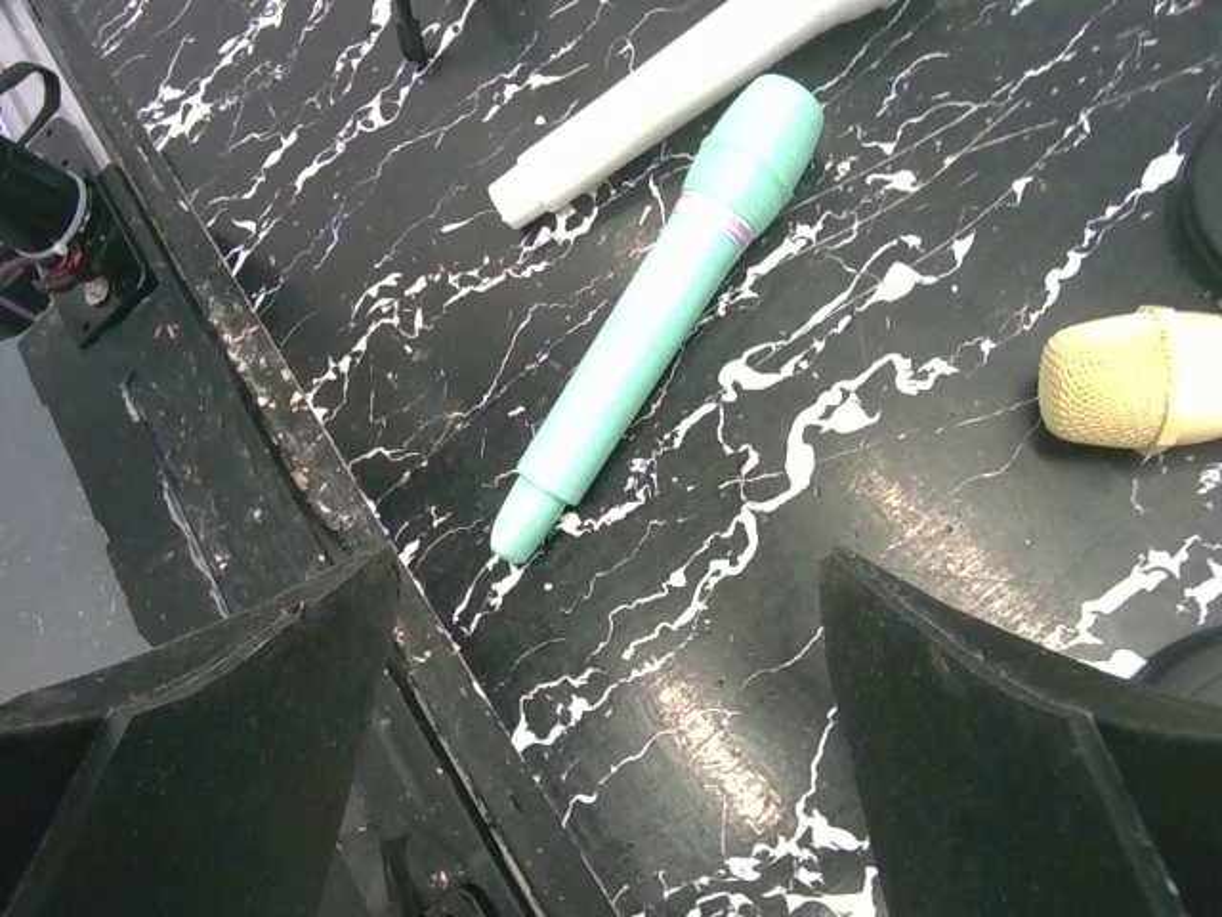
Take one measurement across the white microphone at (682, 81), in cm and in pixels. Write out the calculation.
True size: about 3.4 cm
Edges: (663, 50), (701, 112)
Apparent size = sqrt((701 - 663)^2 + (112 - 50)^2) = 73 px
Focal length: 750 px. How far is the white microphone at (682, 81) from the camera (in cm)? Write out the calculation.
Depth = focal length * true size / apparent size = 750 * 3.4 / 73 = 34.9 cm
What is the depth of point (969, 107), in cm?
32.3
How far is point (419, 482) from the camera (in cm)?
37.4
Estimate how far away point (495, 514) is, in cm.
35.5
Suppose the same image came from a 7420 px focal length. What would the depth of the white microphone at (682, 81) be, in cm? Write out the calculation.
Depth = focal length * true size / apparent size = 7420 * 3.4 / 73 = 345.6 cm
